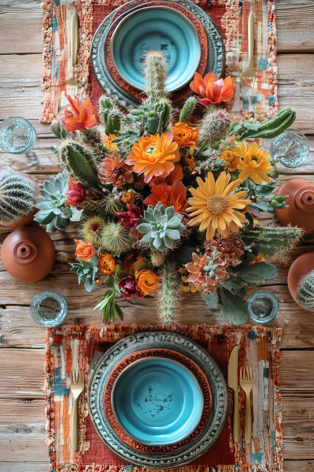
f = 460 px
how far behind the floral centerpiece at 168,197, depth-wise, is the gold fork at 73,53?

Just about 29.3 centimeters.

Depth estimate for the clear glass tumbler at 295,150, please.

Approximately 100.5 centimeters.

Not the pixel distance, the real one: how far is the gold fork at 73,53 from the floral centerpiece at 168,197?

Close to 49.1 centimeters.

